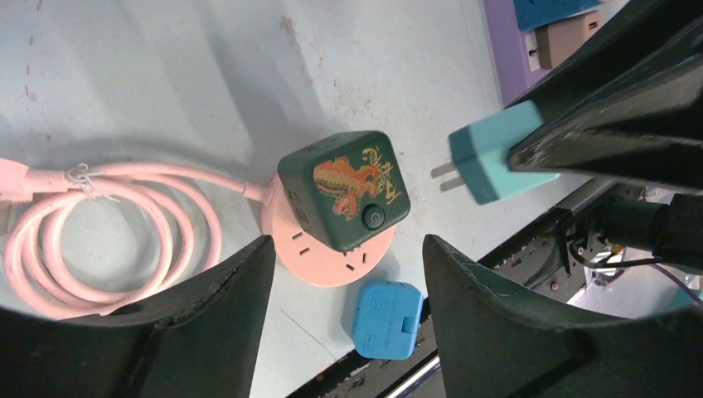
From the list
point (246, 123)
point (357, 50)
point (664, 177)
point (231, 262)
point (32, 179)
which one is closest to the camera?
point (231, 262)

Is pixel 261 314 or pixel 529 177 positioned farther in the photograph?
pixel 529 177

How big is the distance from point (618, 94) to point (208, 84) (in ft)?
0.73

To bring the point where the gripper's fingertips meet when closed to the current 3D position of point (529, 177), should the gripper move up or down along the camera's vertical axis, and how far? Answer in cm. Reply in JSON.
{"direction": "up", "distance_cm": 2.9}

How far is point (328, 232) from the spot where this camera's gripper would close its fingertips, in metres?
0.04

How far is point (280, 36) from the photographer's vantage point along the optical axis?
0.824 ft

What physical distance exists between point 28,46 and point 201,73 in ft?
0.28

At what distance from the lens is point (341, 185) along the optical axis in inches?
7.52

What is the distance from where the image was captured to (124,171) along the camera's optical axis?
0.694 feet

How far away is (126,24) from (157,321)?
0.22 m

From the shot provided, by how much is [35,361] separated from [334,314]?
275mm

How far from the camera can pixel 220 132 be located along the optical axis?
240 mm

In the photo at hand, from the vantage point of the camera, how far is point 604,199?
0.47 meters

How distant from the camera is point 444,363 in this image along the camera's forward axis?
0.373ft

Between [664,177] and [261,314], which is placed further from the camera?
[664,177]

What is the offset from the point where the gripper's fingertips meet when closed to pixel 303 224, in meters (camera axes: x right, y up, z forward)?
(-0.030, 0.002, 0.080)

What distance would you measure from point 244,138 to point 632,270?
61.8 centimetres

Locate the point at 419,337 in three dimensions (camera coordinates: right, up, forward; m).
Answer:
(0.064, -0.137, 0.353)

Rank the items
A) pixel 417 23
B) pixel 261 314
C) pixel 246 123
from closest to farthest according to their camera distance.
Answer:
1. pixel 261 314
2. pixel 246 123
3. pixel 417 23

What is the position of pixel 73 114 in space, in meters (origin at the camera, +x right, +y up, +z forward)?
(-0.160, 0.049, 0.201)

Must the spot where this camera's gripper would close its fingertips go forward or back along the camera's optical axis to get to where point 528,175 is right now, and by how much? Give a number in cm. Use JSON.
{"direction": "forward", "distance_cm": 2.7}

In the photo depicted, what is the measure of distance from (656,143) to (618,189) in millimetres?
408

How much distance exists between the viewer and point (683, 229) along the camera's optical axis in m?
0.39

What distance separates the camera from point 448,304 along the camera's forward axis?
109 mm

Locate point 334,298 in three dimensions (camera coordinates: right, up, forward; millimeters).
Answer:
(-17, -83, 301)

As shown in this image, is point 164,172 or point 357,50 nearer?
point 164,172

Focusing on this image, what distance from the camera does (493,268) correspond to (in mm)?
395
